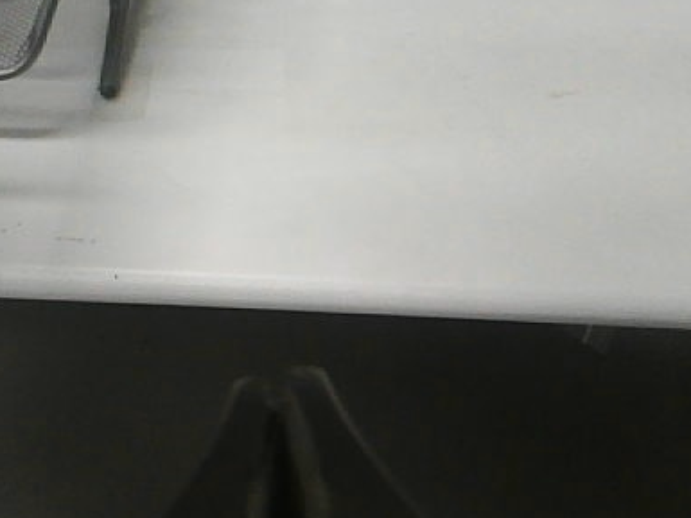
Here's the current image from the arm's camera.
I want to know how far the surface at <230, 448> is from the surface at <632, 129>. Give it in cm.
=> 41.4 centimeters
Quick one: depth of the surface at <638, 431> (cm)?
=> 113.2 centimeters
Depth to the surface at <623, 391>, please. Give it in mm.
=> 1153 millimeters
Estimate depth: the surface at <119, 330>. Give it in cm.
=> 109.3 centimeters
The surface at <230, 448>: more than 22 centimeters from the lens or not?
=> No
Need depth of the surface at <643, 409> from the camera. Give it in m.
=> 1.145 meters
